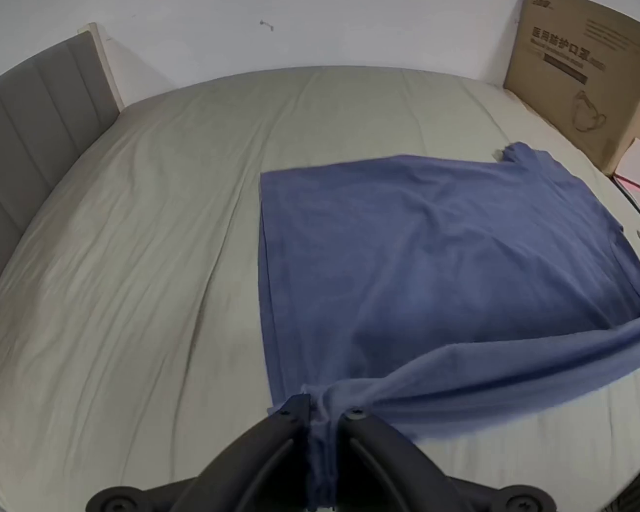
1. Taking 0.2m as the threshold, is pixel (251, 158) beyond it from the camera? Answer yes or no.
Yes.
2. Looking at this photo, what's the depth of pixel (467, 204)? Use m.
0.340m.
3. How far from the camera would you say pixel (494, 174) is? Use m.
0.385m.
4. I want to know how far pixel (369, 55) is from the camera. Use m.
0.814m.
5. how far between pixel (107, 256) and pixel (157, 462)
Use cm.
27.8cm.
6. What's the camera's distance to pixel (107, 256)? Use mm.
314mm.
